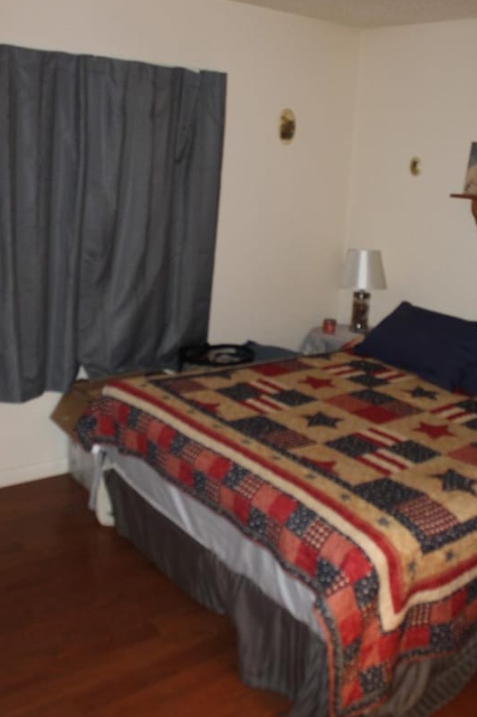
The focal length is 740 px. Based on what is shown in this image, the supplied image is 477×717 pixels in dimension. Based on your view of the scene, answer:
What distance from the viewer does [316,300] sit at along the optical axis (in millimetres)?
4565

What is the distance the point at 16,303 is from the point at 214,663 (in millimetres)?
1744

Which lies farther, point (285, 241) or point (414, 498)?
point (285, 241)

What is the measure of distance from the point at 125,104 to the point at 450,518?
91.8 inches

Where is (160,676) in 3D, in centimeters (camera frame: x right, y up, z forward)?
(-25, -100, 238)

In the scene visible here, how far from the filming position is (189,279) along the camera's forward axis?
387cm

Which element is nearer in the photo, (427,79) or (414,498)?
(414,498)

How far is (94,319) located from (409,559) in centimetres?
207

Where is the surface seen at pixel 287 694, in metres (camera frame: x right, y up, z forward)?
(0.15, -1.01, 2.28)

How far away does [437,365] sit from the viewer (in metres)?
3.47

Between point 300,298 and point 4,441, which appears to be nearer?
point 4,441

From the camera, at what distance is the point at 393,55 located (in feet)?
13.4

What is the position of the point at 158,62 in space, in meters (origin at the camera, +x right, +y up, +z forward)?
(-0.38, 1.42, 3.51)

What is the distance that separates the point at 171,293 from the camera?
3.85 metres

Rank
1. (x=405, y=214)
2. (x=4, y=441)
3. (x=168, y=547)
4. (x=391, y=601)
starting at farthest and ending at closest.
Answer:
1. (x=405, y=214)
2. (x=4, y=441)
3. (x=168, y=547)
4. (x=391, y=601)

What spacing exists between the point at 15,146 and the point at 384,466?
205cm

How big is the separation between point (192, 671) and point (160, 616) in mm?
299

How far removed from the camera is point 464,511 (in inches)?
89.3

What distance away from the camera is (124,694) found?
2.29 m

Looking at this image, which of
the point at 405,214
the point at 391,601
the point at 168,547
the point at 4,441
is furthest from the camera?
the point at 405,214

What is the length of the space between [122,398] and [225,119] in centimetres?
167

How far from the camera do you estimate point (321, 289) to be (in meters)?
4.57

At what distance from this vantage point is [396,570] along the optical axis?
2026 mm
